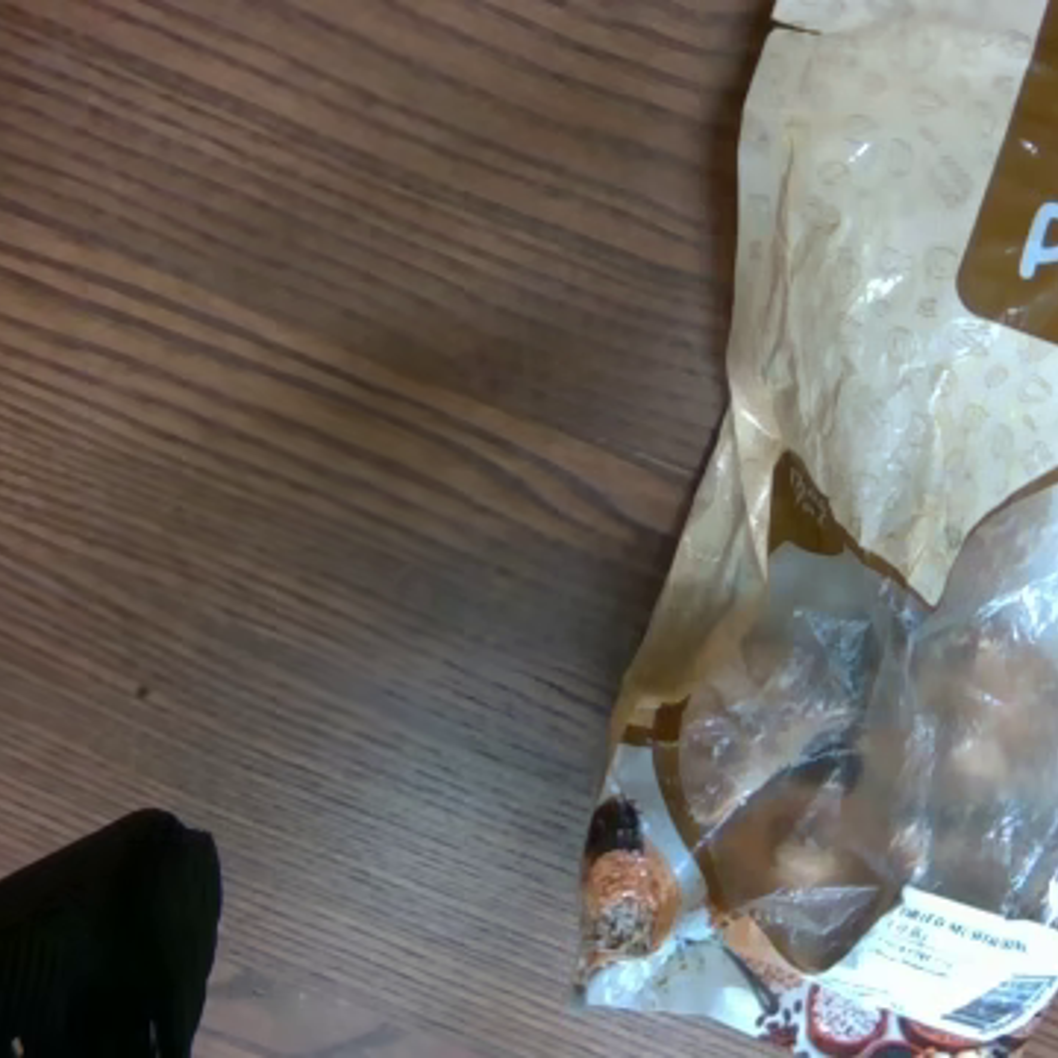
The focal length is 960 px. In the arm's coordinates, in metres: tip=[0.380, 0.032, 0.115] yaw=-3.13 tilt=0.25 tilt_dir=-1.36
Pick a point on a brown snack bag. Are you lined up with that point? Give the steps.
Brown snack bag: at (1003, 589)
Where the gripper would land: (678, 580)
Gap right in the image ≈ 0.059 m
Gap up in the image ≈ 0.007 m
Image right, in the arm's axes = (cos(yaw), sin(yaw)) = (cos(-3.13), sin(-3.13)) = (-1.000, -0.012)
Image up, in the arm's axes = (-sin(yaw), cos(yaw)) = (0.012, -1.000)
Move = gap right * image right + gap up * image up = 0.059 * (-1.000, -0.012) + 0.007 * (0.012, -1.000) = (-0.059, -0.008) m
New position = tip + move = (0.380, 0.032) + (-0.059, -0.008) = (0.321, 0.024) m
Distance to move = sqrt((-0.059)^2 + (-0.008)^2) = 0.060 m
Lined up (within 0.02 m)? 0.060 >= 0.02, so no
